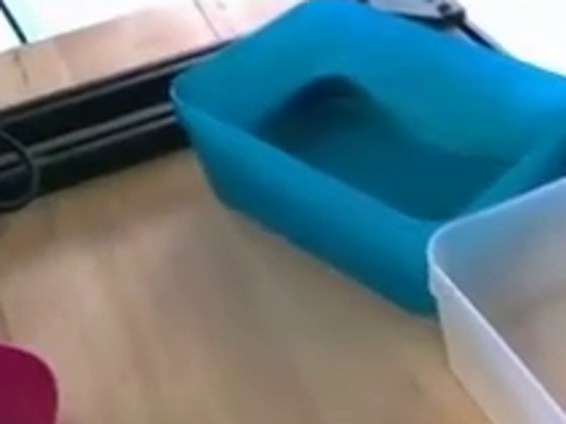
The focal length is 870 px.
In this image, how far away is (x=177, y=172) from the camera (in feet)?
1.701

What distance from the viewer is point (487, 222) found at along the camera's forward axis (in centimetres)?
36.1

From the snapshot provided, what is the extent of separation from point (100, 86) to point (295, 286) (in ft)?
0.713

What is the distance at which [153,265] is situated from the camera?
0.459 metres

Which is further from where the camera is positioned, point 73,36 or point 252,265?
point 73,36

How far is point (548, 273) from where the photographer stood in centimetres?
39.7

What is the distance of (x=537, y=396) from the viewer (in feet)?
0.953

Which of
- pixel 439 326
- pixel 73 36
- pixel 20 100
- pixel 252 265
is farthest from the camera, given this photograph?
pixel 73 36

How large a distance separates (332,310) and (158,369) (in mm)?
87

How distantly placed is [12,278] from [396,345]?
20.9 cm

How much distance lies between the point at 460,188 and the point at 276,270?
11.1cm

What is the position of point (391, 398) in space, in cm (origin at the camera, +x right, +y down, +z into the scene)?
(4.8, 8.2, 37.5)

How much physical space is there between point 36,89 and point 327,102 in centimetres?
20.3

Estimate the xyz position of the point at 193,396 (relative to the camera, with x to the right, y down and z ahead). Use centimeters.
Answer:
(-4.0, 8.4, 39.0)

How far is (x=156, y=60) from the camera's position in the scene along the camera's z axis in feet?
2.006

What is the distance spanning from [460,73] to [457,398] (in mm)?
185

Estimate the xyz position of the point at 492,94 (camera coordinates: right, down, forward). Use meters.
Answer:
(0.109, -0.060, 0.459)

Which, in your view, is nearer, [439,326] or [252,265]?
[439,326]

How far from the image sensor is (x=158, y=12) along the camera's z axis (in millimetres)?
664

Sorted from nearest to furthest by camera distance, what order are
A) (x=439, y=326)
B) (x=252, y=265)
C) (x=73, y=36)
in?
1. (x=439, y=326)
2. (x=252, y=265)
3. (x=73, y=36)

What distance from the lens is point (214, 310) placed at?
42.8 centimetres

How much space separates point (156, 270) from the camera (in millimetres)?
456
